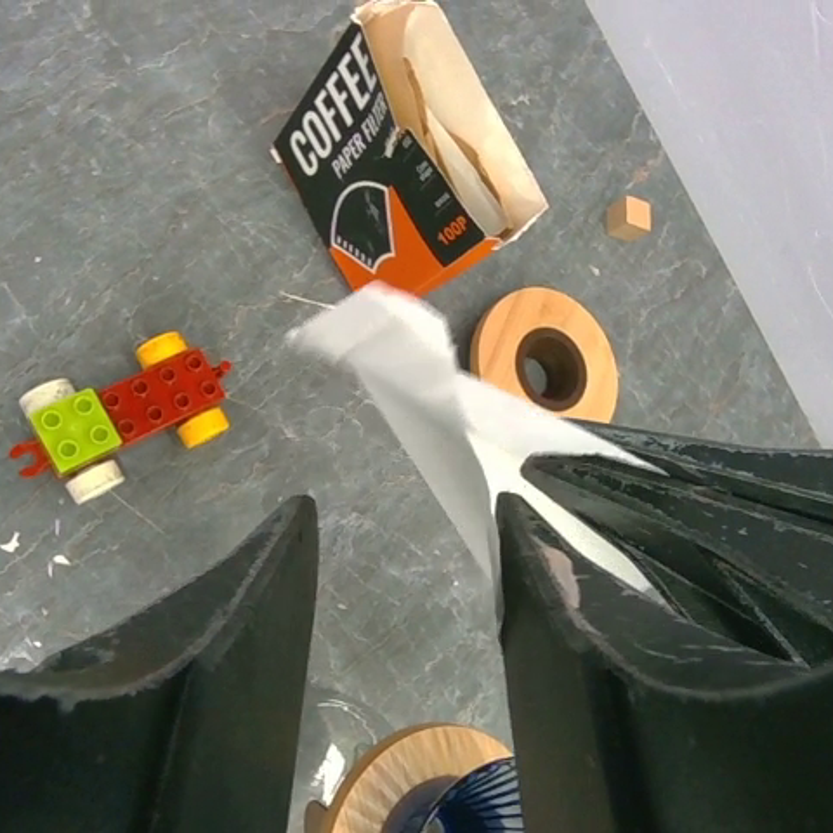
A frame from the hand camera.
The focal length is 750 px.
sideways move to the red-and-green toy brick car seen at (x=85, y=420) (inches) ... left: 6
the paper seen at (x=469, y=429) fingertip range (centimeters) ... 3
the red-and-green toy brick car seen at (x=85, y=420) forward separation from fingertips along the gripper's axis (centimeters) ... 15
